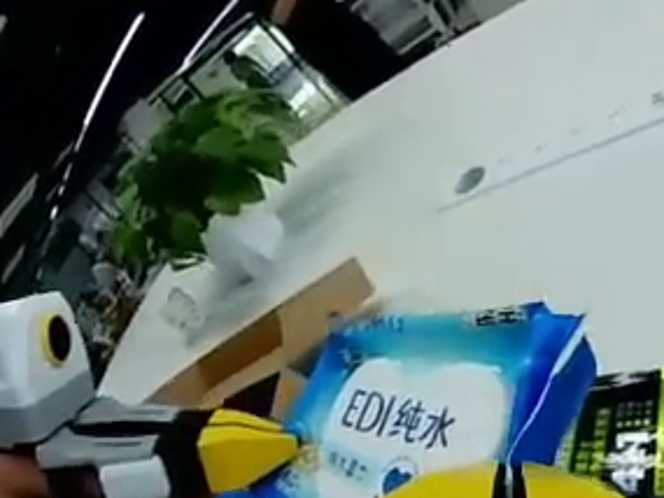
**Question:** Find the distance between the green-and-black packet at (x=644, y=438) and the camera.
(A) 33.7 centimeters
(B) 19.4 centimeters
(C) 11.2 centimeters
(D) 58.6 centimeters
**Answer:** B

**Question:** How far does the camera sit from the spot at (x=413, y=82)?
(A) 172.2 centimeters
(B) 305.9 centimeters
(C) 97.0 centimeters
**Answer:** C

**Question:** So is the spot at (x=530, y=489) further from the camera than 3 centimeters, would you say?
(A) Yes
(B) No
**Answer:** A

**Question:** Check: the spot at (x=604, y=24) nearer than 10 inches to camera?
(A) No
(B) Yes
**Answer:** A

